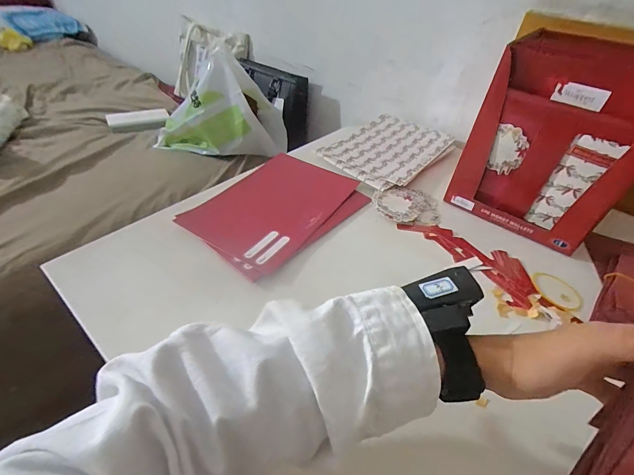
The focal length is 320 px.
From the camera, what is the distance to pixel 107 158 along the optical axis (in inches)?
31.78

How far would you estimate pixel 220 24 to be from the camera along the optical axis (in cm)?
100.6

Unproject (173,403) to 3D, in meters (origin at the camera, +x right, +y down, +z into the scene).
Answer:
(-0.074, 0.086, 0.167)

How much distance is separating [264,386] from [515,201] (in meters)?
0.479

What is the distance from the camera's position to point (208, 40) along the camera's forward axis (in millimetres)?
1080

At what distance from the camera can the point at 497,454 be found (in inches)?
11.61

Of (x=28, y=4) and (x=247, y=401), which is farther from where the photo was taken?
(x=28, y=4)

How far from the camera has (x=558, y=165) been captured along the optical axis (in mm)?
435

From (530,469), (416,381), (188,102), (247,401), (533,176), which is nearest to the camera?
(247,401)

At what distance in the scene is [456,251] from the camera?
0.467 meters

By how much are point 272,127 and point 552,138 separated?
64.5 centimetres

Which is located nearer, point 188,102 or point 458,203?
point 458,203

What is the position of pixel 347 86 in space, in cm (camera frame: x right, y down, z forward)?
(8.3, -41.6, 88.8)

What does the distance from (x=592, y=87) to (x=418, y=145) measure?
317 mm

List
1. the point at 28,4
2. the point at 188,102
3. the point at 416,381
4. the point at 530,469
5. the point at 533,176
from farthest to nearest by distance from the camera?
the point at 28,4, the point at 188,102, the point at 533,176, the point at 530,469, the point at 416,381

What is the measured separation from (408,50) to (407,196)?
0.368 meters

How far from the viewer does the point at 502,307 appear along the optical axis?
15.80 inches

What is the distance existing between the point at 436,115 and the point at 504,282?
45.8cm

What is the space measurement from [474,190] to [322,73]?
1.941ft

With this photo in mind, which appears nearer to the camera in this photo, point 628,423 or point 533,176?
point 628,423

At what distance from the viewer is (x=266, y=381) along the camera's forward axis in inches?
7.16

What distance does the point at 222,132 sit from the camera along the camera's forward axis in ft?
2.584

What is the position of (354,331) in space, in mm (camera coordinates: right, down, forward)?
(24, 61, 209)
